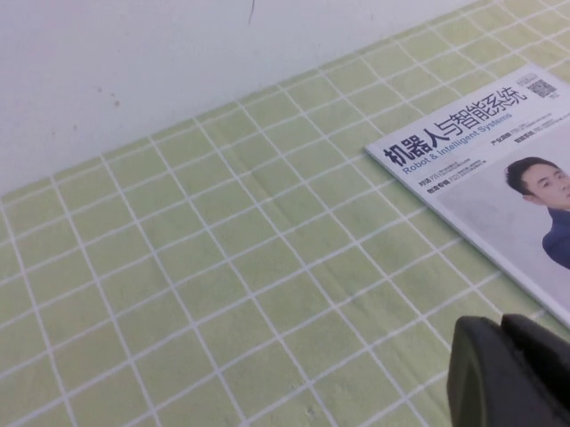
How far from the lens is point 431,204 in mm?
463

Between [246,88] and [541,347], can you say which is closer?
[541,347]

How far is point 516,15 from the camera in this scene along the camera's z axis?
646 mm

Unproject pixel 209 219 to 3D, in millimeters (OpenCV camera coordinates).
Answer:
(-64, -1, 472)

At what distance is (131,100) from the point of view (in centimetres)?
51.0

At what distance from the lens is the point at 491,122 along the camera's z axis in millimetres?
526

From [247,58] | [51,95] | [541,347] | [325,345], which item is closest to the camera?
[541,347]

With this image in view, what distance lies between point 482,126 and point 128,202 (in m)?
0.34

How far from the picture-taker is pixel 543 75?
0.57m

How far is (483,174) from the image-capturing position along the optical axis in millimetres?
481

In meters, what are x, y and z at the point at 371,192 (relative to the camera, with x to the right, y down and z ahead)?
(0.080, -0.025, 0.480)

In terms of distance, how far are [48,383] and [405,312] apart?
0.26m

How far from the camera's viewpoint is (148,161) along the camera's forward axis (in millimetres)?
523

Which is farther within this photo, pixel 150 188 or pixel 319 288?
pixel 150 188

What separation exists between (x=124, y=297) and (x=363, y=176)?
234 mm

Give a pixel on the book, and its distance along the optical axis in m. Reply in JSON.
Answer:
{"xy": [499, 170], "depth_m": 0.483}

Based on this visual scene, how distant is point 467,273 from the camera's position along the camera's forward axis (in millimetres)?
419

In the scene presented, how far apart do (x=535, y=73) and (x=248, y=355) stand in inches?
16.90
